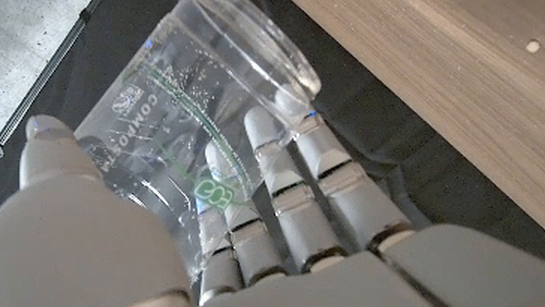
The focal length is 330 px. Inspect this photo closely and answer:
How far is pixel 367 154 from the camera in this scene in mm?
464

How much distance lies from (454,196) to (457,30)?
0.193m

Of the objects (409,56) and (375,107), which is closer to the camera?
(409,56)

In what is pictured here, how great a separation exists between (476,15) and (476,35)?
17mm

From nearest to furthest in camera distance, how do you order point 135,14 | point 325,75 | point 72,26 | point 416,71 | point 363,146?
point 416,71 < point 363,146 < point 325,75 < point 135,14 < point 72,26

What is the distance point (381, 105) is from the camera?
480 mm

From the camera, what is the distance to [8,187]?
781 mm

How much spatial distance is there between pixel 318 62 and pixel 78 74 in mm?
619

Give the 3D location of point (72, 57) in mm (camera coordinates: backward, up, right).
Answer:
(-829, 233, -529)

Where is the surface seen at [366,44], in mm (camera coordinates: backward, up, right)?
(-445, 117, 106)

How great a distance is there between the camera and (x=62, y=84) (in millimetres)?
816

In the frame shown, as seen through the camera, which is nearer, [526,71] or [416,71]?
[526,71]

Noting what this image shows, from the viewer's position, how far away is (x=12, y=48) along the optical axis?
2.712ft

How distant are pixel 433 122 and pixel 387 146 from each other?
54mm

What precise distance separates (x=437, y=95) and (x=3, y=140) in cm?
106.2

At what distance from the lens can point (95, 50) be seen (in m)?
0.795

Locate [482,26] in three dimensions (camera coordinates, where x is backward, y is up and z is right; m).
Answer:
(-0.264, 0.076, 0.136)

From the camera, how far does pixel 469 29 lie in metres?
0.277

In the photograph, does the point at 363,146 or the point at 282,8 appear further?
the point at 282,8

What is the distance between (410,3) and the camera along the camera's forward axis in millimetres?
316

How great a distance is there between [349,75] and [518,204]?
0.785 ft

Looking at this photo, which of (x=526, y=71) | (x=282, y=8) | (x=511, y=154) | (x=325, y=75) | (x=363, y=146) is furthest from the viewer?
(x=282, y=8)

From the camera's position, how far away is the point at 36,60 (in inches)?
34.78
